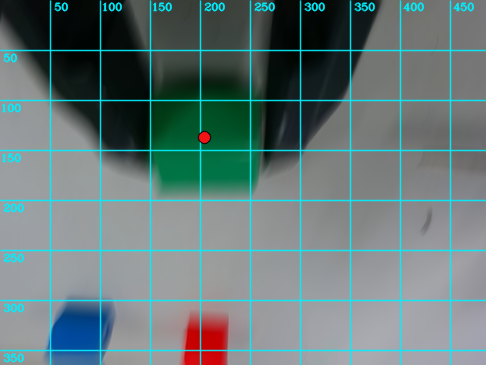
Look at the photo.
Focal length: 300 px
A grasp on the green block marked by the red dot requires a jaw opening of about 2.9 cm.
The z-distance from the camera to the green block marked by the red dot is 7.9 cm.
